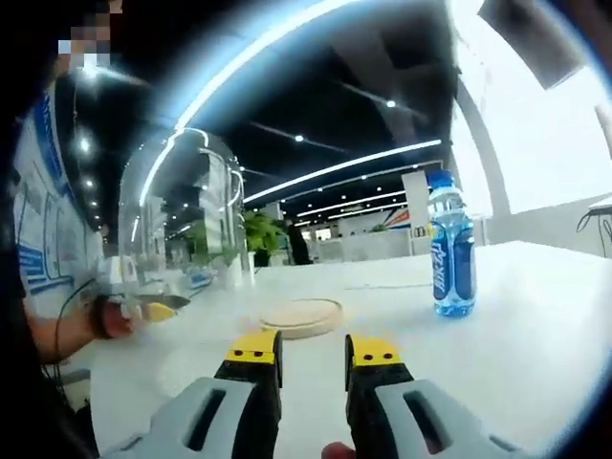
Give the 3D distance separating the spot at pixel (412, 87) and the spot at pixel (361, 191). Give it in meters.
3.01
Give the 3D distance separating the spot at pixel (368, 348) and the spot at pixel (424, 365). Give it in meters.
0.12
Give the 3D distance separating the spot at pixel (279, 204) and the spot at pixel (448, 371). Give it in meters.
5.43
